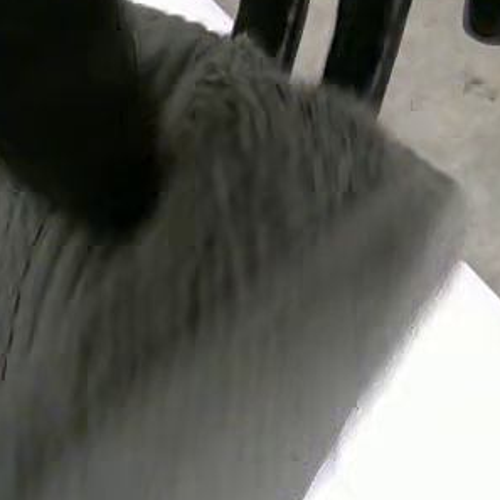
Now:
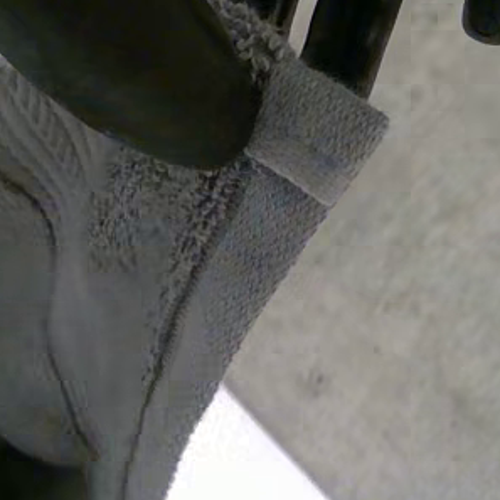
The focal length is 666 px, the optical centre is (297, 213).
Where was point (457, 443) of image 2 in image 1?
[434, 4]
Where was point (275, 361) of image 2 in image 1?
out of view
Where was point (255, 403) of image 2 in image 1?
out of view
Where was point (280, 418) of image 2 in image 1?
out of view
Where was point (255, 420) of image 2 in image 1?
out of view
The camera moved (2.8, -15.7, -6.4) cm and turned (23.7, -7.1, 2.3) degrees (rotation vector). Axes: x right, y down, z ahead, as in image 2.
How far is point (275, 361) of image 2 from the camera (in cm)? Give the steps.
Match in image 1: out of view, so can't triangulate
Depth by eye ~ 67.5 cm
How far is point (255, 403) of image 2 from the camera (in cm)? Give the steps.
Match in image 1: out of view, so can't triangulate
Depth by eye ~ 67.8 cm
